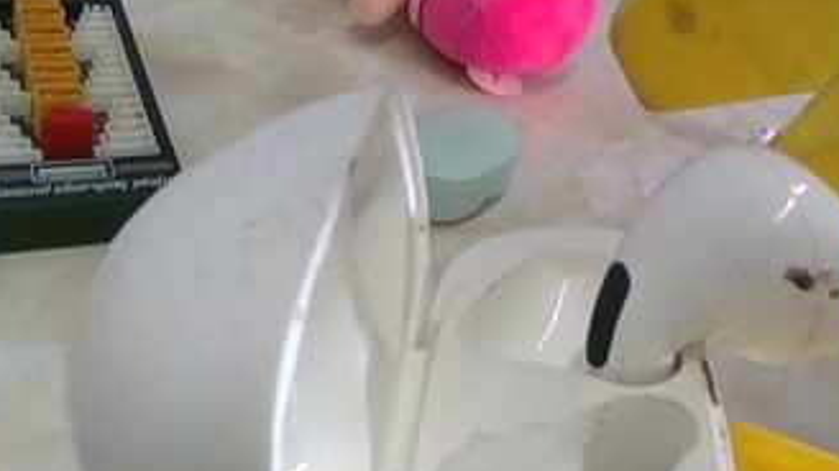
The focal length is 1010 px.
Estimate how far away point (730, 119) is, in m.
0.529
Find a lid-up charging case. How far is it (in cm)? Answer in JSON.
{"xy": [251, 377], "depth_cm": 5.1}
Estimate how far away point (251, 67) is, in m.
0.441
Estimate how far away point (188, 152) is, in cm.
37.9
